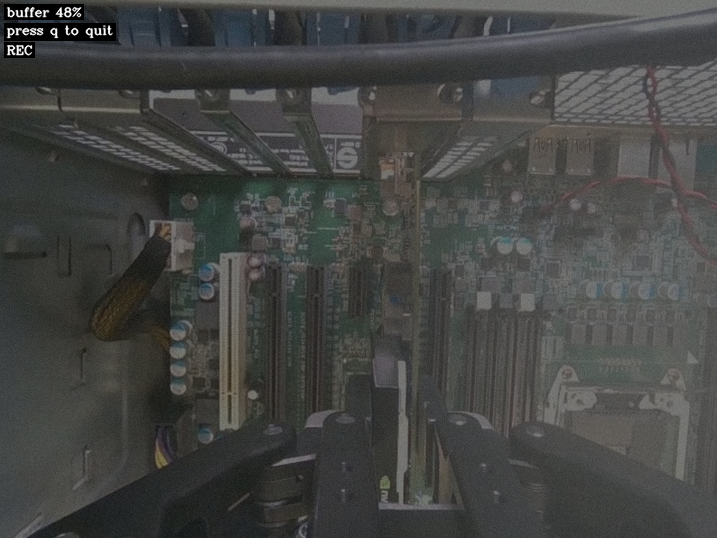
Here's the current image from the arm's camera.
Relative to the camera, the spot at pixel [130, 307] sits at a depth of 155mm.
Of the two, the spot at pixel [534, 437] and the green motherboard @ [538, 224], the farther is the green motherboard @ [538, 224].
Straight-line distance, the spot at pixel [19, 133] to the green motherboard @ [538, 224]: 213mm.
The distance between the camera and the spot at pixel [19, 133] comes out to 130mm.
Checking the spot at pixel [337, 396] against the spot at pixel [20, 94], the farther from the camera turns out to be the spot at pixel [337, 396].
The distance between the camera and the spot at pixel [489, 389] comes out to 223mm.
